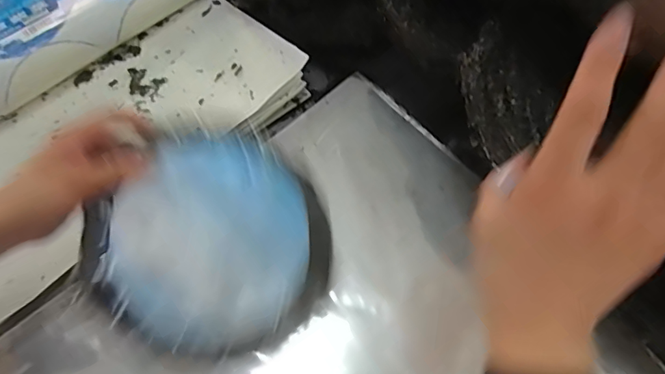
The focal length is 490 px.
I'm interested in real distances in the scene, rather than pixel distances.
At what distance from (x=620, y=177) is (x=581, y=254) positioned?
4.1cm

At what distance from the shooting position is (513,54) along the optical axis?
1.294 ft

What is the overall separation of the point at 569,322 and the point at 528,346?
0.023 metres

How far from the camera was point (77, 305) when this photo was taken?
431 millimetres

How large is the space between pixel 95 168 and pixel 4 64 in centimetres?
23.6

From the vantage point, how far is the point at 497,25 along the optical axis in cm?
39.6

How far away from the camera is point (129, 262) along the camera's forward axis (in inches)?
13.70

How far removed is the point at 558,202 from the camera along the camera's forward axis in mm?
249

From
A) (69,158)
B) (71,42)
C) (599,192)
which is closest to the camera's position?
(599,192)

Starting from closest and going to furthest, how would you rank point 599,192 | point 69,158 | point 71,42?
point 599,192 < point 69,158 < point 71,42

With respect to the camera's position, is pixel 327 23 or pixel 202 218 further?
pixel 327 23

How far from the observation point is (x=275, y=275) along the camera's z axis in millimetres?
385

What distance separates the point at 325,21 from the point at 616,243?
0.388 meters

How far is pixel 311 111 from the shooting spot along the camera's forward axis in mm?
522

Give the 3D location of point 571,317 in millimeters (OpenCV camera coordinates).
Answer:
(116, 64, 248)

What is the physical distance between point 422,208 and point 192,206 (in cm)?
23.2

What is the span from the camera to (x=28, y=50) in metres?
0.508

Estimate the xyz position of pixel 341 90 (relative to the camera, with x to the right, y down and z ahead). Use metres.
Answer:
(0.009, -0.104, 0.532)

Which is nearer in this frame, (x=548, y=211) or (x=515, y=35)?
(x=548, y=211)

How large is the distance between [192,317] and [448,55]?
31.7 centimetres

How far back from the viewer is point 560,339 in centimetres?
24.8

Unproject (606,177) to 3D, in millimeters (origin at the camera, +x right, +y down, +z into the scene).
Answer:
(131, -4, 245)

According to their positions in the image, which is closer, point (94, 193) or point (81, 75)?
point (94, 193)
